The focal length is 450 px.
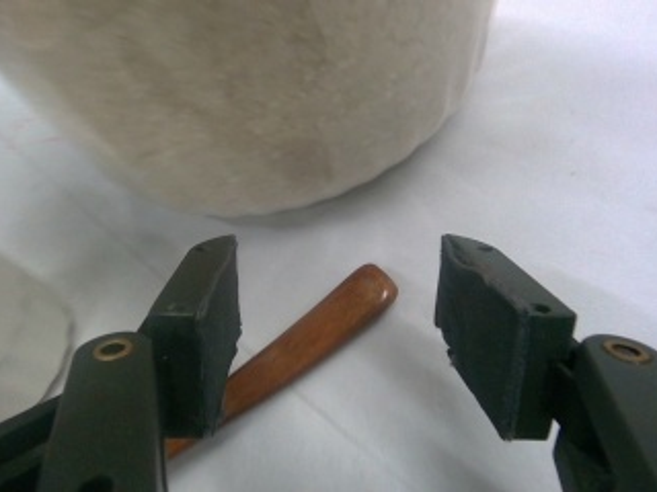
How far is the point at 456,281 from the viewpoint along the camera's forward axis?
0.091m

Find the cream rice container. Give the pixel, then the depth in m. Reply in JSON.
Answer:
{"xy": [255, 93], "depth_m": 0.104}

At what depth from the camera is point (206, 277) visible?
0.271 feet

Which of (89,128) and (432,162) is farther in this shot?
(432,162)

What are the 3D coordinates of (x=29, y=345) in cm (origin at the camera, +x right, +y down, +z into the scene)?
(-9.6, 3.2, 13.6)

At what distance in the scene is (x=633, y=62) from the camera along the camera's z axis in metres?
0.174

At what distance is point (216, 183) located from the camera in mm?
132

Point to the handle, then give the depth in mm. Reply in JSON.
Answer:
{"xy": [317, 335], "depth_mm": 135}

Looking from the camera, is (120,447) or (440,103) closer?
(120,447)

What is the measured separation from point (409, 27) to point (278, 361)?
9.8cm

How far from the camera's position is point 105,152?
0.130 meters

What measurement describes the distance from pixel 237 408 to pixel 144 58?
9.7 centimetres

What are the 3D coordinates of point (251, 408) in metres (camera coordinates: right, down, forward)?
(-0.023, 0.049, 0.133)

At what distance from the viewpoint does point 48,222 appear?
0.198 meters

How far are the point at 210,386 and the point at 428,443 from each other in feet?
0.228

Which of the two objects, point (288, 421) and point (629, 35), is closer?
point (288, 421)

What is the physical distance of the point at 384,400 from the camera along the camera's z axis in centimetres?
12.7

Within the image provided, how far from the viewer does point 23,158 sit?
229 mm

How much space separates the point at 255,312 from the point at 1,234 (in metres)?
0.143
